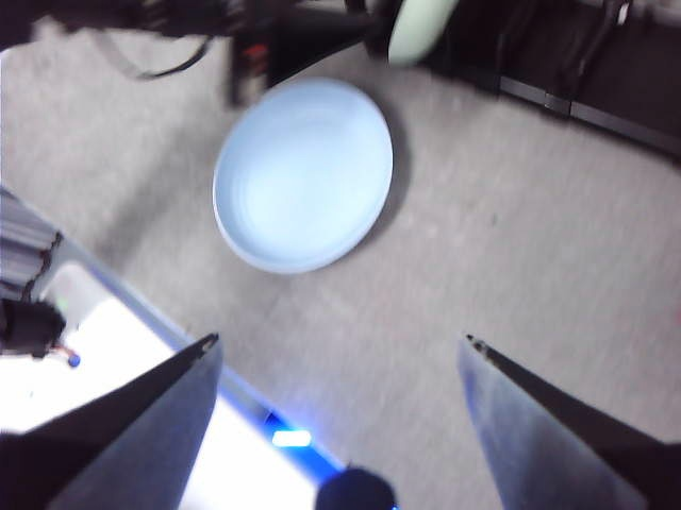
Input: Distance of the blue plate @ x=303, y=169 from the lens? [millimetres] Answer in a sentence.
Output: The blue plate @ x=303, y=169 sits 512 mm from the camera.
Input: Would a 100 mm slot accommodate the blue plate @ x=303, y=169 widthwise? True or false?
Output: false
